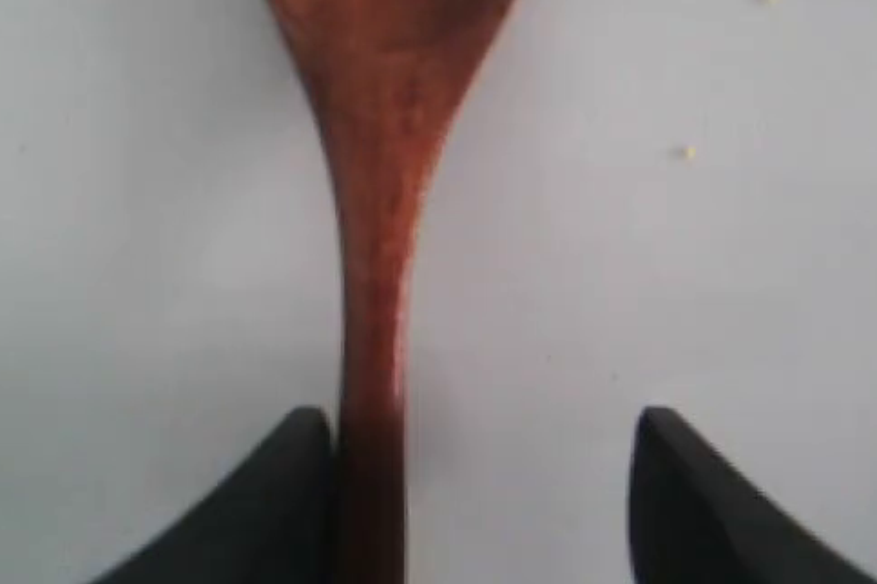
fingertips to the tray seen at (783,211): 4.8 cm to the right, 2.7 cm up, 3.3 cm forward
